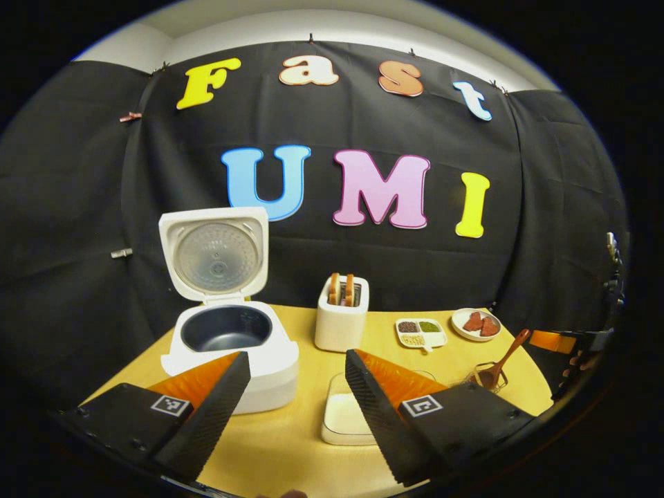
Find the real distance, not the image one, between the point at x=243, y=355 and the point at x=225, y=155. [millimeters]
798
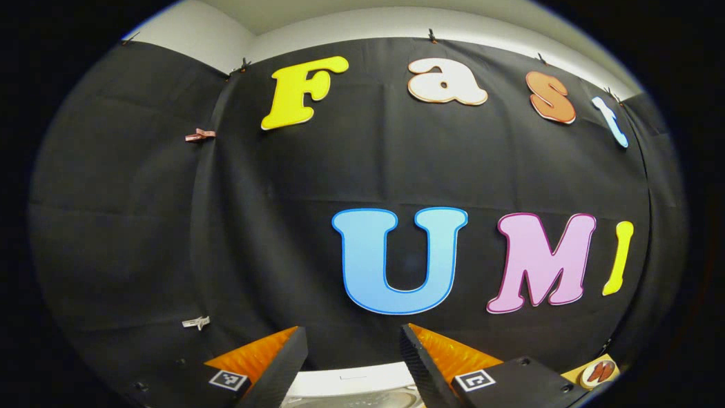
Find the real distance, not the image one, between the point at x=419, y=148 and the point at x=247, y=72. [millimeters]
835
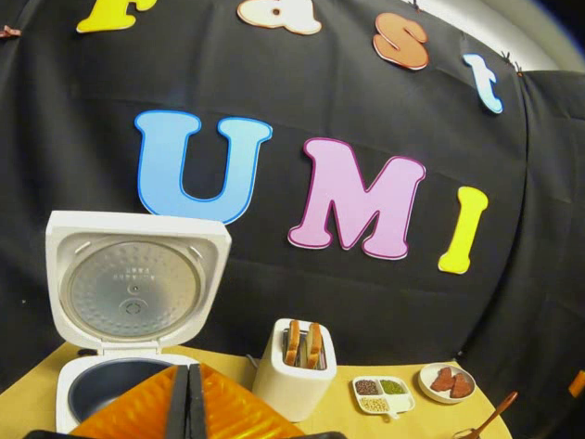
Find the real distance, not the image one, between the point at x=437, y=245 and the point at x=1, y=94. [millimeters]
1339
